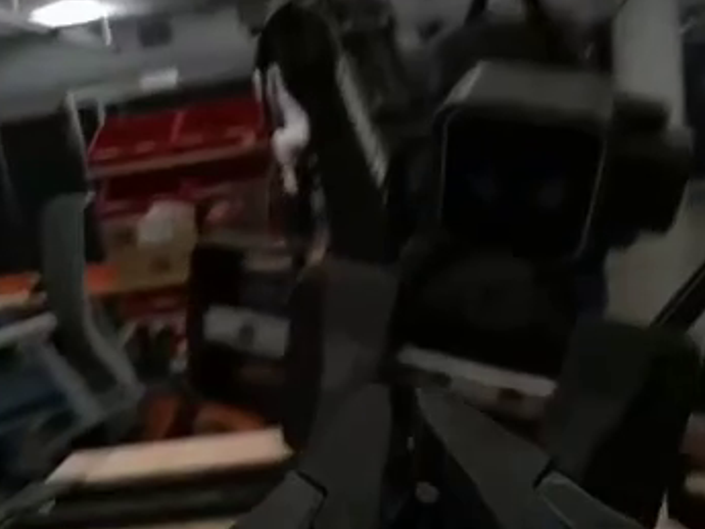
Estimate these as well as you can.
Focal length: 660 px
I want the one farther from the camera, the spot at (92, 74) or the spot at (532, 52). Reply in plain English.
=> The spot at (92, 74) is more distant.
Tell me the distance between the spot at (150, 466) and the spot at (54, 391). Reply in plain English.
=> Close to 1.54 metres.
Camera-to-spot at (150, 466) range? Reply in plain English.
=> Looks like 0.69 metres.
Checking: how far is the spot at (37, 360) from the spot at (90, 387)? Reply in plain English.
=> Estimated: 0.25 metres.
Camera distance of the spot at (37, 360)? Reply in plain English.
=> It's roughly 2.21 metres from the lens.
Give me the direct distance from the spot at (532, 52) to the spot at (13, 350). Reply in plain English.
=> Somewhere around 2.42 metres.
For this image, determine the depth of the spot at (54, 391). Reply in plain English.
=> Around 2.05 metres.
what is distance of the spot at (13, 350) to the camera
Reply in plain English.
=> Approximately 2.28 metres.
